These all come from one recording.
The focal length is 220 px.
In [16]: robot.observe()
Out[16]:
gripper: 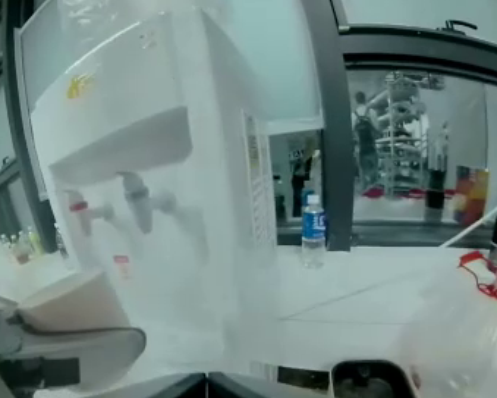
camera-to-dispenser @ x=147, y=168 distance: 0.236m
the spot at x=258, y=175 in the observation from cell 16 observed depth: 0.329m
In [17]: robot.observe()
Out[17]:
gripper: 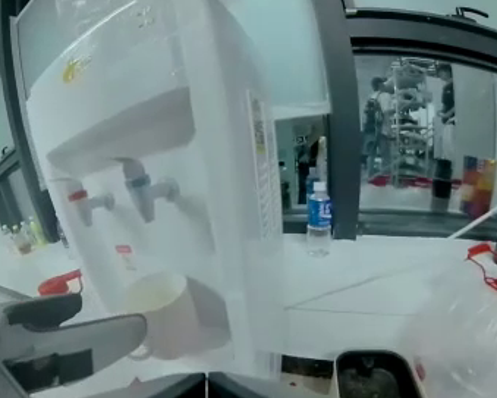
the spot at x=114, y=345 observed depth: 0.109m
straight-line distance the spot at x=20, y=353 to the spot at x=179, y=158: 0.207m
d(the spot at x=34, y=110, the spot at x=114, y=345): 0.328m
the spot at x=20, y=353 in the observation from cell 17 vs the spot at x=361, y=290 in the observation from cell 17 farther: the spot at x=361, y=290 in the observation from cell 17
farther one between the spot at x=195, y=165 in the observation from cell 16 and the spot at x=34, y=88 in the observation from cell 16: the spot at x=34, y=88 in the observation from cell 16
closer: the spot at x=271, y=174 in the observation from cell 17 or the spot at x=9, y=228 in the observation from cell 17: the spot at x=271, y=174 in the observation from cell 17
